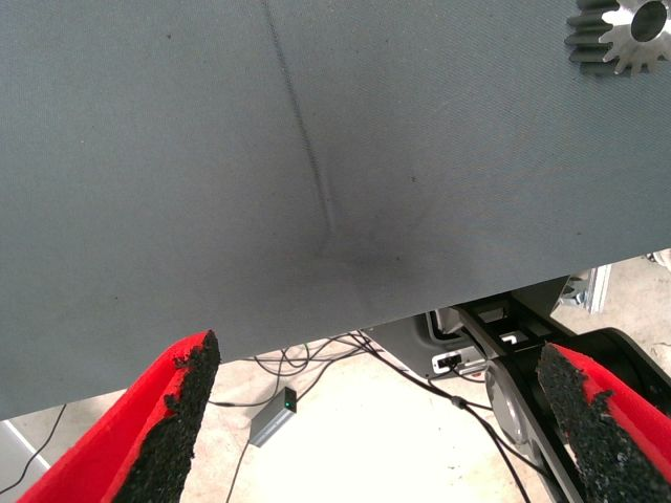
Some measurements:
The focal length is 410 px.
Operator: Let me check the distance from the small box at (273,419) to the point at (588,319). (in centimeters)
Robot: 104.3
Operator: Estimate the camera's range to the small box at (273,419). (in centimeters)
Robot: 128.3
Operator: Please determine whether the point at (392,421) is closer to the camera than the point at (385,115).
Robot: no
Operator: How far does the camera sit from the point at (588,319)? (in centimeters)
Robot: 127.0
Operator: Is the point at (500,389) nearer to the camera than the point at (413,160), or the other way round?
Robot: point at (413,160)
